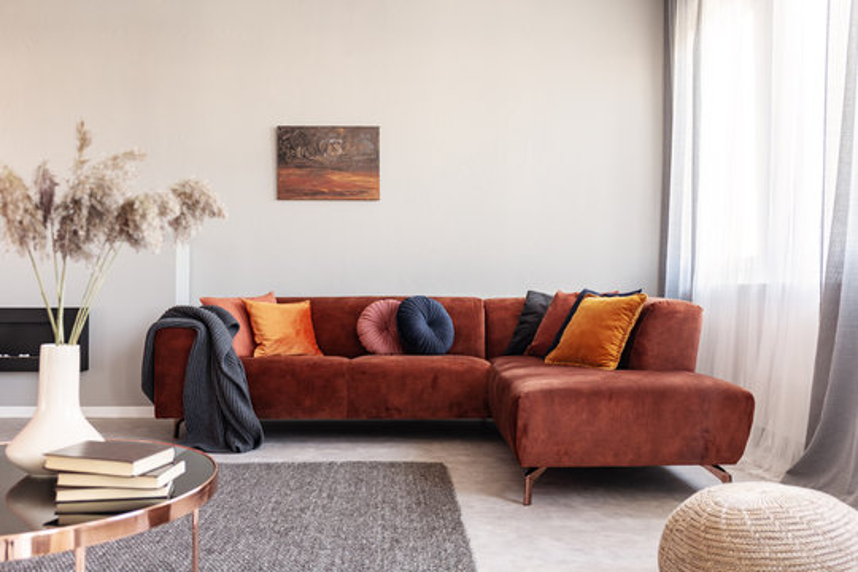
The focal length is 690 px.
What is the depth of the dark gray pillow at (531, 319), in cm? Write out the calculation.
Edges: (541, 291), (514, 355)
Real size ≈ 40.6 cm
Size in pixels = √((541 − 514)² + (355 − 291)²) = 69 px
Depth = focal length × real size / size in pixels = 690 × 40.6 / 69 = 406.0 cm
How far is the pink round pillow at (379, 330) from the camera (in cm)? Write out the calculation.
Edges: (379, 299), (379, 354)
Real size ≈ 32.3 cm
Size in pixels = 354 − 299 = 55 px
Depth = focal length × real size / size in pixels = 690 × 32.3 / 55 = 405.2 cm
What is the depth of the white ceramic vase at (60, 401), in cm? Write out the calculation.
Edges: (77, 344), (32, 473)
Real size ≈ 29.5 cm
Size in pixels = √((77 − 32)² + (473 − 344)²) = 137 px
Depth = focal length × real size / size in pixels = 690 × 29.5 / 137 = 148.6 cm
